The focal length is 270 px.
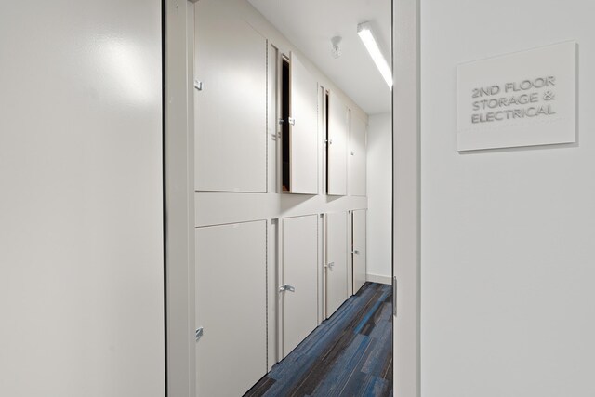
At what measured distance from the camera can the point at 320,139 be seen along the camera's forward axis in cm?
246

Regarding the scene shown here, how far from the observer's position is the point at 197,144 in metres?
1.25

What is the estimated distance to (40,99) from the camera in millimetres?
618

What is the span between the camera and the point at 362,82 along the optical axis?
110 inches

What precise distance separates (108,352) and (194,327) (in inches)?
12.9

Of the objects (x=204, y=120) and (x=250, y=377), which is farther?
(x=250, y=377)

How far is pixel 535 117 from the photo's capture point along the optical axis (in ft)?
1.60

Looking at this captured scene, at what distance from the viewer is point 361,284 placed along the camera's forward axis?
12.0ft

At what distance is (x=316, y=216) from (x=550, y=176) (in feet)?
6.52

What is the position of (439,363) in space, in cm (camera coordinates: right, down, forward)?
(30, 35, 58)

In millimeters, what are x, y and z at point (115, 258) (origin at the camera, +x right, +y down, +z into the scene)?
(-527, 175, 784)

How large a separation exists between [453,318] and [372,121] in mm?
3806

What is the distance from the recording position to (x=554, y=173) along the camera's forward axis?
479 mm

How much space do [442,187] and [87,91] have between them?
908 mm

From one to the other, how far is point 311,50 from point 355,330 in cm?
247

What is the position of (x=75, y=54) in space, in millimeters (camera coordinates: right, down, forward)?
(-561, -365, 684)

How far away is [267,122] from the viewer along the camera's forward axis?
69.6 inches

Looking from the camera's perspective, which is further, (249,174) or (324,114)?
(324,114)

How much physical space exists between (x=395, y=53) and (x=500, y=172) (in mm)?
358

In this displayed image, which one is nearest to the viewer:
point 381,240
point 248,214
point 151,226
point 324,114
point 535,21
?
point 535,21

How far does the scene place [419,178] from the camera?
1.97 feet

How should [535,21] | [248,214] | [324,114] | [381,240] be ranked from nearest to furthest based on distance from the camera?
[535,21] < [248,214] < [324,114] < [381,240]

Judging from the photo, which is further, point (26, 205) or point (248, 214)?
point (248, 214)
